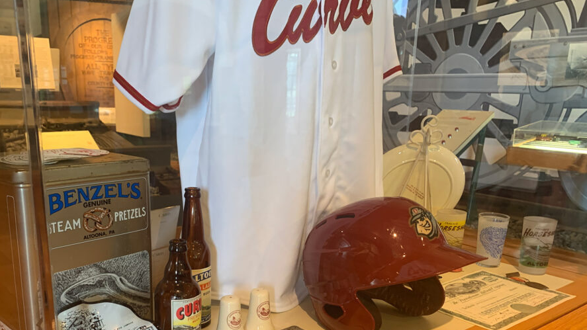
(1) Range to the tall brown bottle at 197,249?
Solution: Roughly 115 centimeters from the viewpoint.
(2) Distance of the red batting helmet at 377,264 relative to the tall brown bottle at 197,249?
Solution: Approximately 31 centimeters.
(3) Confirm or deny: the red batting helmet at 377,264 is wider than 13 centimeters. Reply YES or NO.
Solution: YES
